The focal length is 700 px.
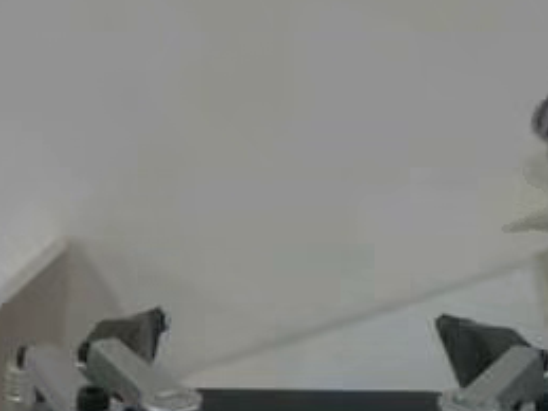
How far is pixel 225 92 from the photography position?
0.73 meters

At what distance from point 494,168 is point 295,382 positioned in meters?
0.29

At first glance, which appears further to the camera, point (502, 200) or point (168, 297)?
point (168, 297)

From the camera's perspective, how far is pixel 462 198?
72.5 cm

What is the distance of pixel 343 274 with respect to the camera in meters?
0.77

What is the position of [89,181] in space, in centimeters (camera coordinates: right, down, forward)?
(-20.5, -2.8, 77.7)

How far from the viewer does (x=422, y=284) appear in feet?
2.48

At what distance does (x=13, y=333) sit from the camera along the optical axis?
2.762 feet

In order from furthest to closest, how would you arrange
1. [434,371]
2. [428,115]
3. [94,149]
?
[94,149]
[428,115]
[434,371]

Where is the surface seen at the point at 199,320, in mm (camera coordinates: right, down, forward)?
(-84, 130, 806)

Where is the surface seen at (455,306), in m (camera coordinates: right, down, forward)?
(0.184, 0.101, 0.714)

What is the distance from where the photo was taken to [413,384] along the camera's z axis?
24.49 inches

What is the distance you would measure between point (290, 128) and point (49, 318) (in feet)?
1.21

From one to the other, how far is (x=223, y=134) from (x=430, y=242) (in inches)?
9.77

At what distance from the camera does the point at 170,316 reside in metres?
0.81

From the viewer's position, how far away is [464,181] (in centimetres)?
72.0

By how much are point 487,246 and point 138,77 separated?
41.1 centimetres

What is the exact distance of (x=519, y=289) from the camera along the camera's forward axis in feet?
2.28

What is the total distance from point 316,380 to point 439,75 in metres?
0.33

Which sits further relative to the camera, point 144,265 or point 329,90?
point 144,265

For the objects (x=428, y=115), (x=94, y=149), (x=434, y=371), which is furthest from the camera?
(x=94, y=149)

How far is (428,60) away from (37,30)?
416 mm
